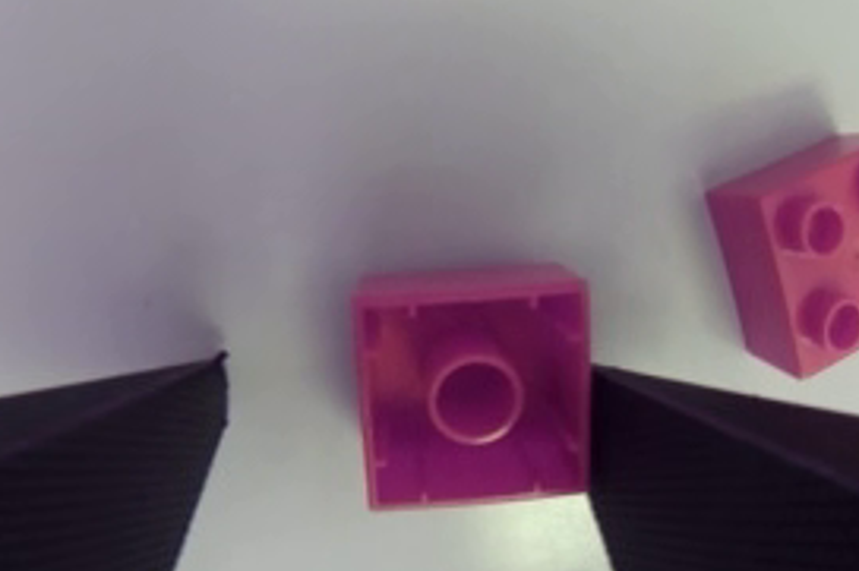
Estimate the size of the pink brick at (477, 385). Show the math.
Physical span ~ 3.3 cm
Opposite edges: (361, 393), (588, 379)
Apparent span = sqrt((588 - 361)**2 + (393 - 379)**2) = 227 px
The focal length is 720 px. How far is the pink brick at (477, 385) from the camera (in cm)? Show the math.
Depth = focal length * physical span / apparent span = 720 * 3.3 / 227 = 10.5 cm
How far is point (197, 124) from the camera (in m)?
0.11
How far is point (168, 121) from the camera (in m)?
0.11
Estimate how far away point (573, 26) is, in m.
0.11
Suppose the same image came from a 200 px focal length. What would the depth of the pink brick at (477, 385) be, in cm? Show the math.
Depth = focal length * physical span / apparent span = 200 * 3.3 / 227 = 2.9 cm
